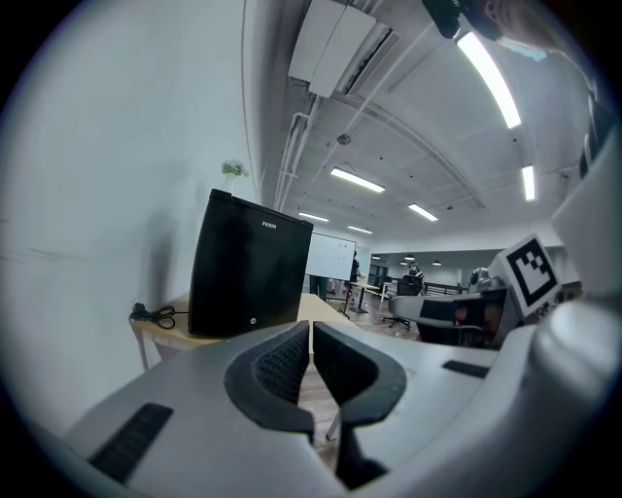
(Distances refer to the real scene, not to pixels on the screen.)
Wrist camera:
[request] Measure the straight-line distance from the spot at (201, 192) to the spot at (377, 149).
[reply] 3.40 m.
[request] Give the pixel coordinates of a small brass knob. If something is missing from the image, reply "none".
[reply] none
